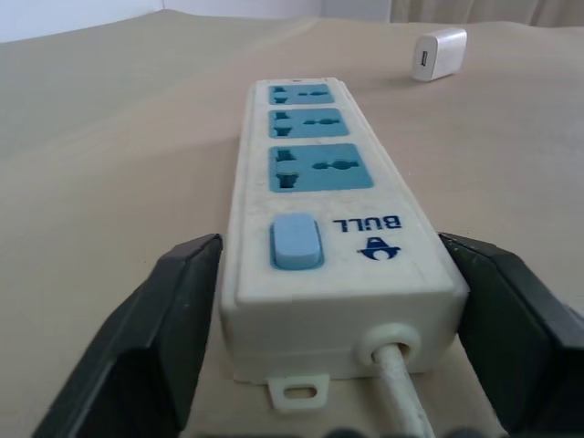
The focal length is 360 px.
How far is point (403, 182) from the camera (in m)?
0.115
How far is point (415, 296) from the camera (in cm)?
7.9
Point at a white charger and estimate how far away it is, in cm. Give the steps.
Position in the image: (440, 52)
Opposite edges: (413, 54), (464, 54)
Apparent size = 464 − 413 = 51 px
True size ≈ 4.4 cm
Distance from the camera = focal length × true size / apparent size = 360 × 4.4 / 51 = 31.1 cm
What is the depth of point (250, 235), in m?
0.094
